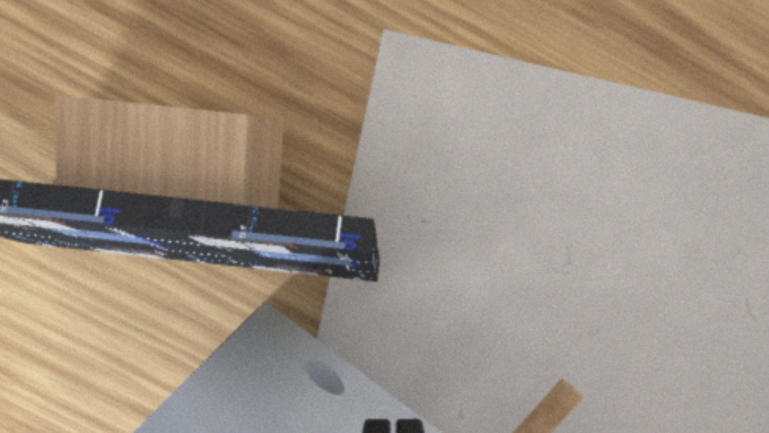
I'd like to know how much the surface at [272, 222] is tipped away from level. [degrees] 19
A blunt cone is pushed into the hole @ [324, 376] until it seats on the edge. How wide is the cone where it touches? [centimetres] 2.1
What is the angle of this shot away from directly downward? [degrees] 7
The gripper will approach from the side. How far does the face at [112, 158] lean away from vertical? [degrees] 90
